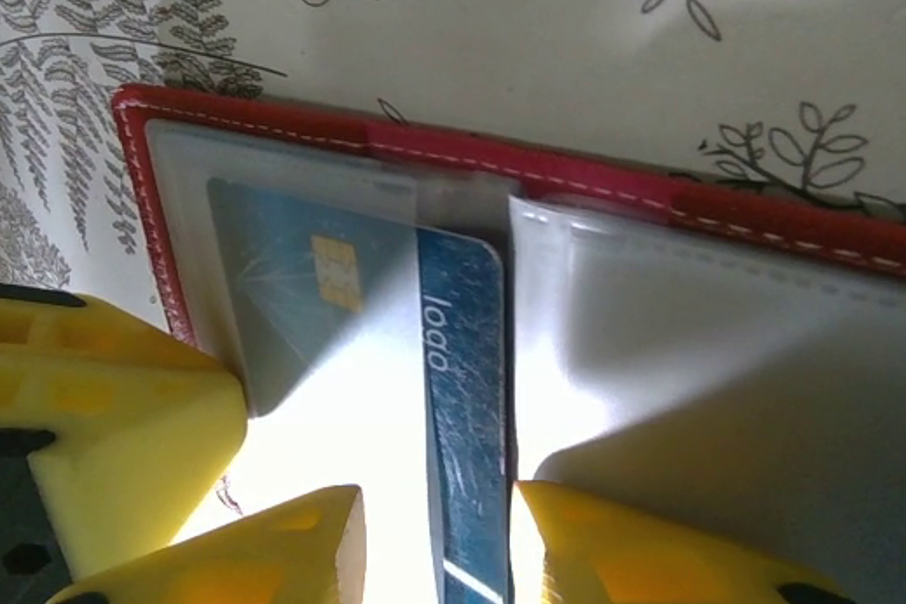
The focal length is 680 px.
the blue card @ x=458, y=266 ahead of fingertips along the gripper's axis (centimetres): 0.7
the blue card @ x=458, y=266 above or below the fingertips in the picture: above
